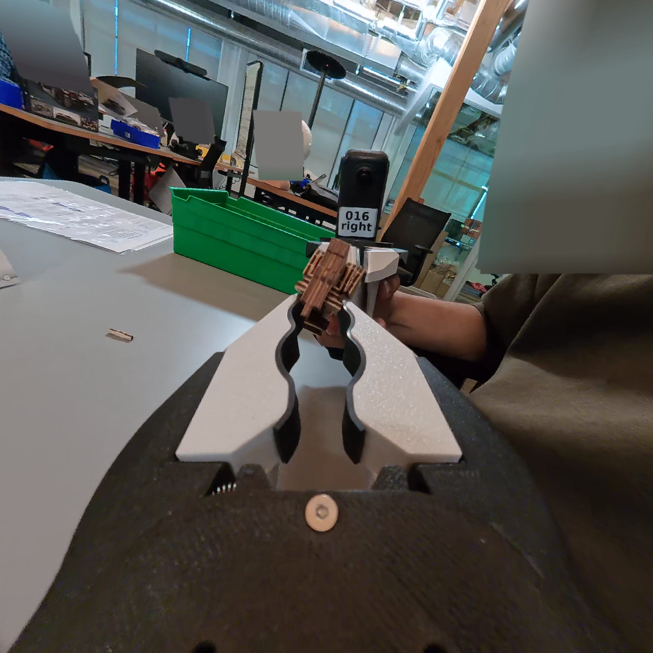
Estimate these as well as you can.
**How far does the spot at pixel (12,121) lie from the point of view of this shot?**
about 1.612 metres

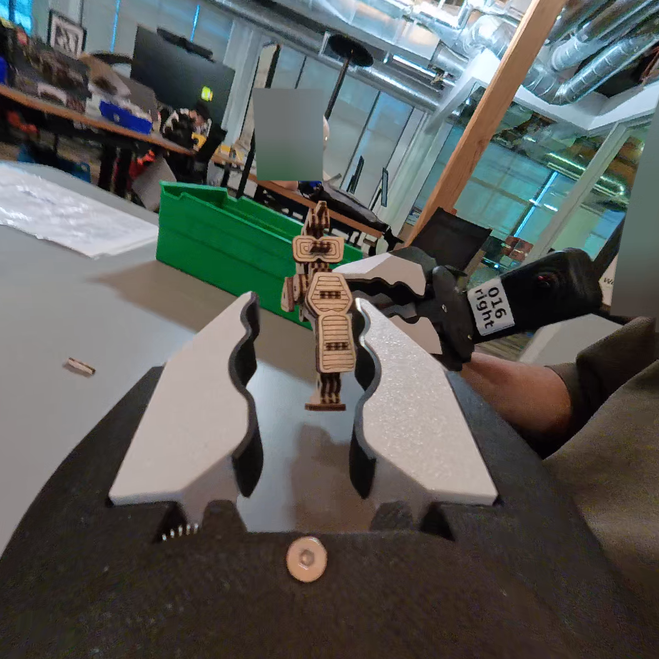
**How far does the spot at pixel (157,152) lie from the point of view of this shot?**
about 2.808 metres

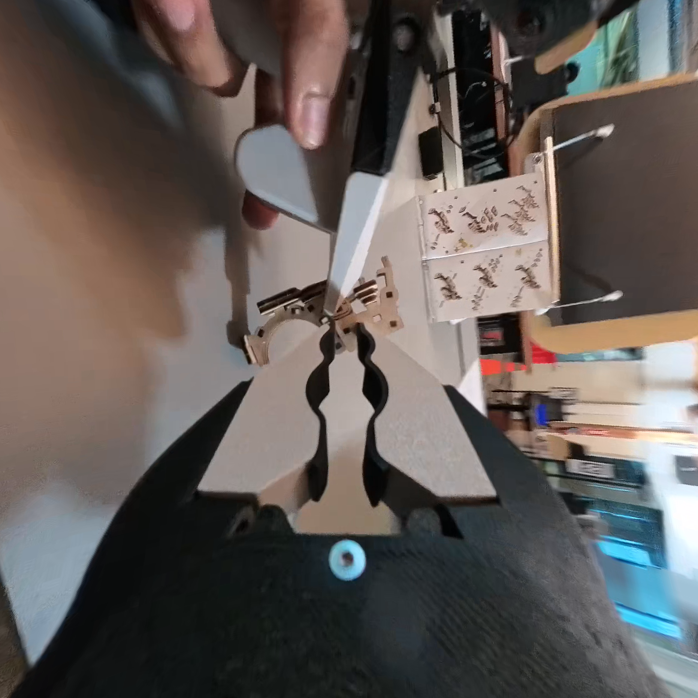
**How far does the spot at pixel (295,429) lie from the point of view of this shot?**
about 0.078 metres

